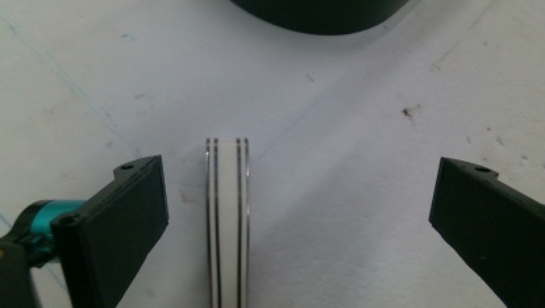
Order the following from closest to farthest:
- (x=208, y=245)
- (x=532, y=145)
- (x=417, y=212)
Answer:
(x=208, y=245), (x=417, y=212), (x=532, y=145)

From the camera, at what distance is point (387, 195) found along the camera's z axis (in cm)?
14.4

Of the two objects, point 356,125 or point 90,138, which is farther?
point 356,125

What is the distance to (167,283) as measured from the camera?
11.6 cm

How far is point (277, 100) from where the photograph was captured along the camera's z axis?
150 mm

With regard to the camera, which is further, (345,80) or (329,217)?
(345,80)

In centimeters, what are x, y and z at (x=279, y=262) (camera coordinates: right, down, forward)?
(0.3, 4.8, 12.6)

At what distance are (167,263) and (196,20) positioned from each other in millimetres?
125

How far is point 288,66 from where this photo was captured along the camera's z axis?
15.7cm

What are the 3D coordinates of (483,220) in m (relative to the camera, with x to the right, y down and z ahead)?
(0.056, 0.018, 0.076)

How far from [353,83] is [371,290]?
106 mm

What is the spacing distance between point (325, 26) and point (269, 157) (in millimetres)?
82

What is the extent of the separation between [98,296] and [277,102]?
0.373ft

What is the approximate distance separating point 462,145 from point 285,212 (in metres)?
0.11

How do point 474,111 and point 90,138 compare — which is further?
point 474,111

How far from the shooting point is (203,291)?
0.12 m

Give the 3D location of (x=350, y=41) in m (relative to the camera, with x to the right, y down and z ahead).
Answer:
(0.047, -0.067, 0.170)

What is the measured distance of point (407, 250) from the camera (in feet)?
0.45

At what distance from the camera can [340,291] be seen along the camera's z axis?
0.13 metres

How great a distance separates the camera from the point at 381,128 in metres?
0.15

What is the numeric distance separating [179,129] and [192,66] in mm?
36

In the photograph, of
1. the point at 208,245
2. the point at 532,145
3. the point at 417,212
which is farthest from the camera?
the point at 532,145

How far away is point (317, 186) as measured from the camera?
0.14 m
